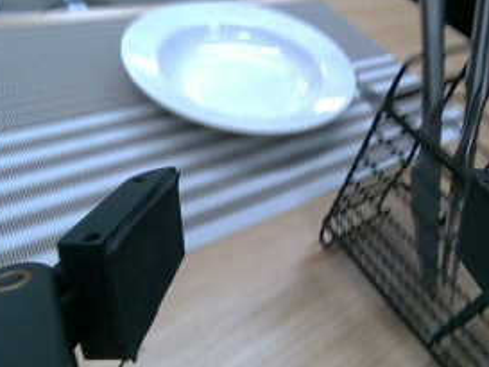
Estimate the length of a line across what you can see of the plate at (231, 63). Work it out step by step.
Physical size ≈ 20.8 cm
Edge pixels: (122, 57), (356, 78)
Apparent size = √((356 - 122)² + (78 - 57)²) = 235 px
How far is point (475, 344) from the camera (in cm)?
25.2
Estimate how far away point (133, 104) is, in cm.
33.3
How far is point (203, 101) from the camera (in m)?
0.345
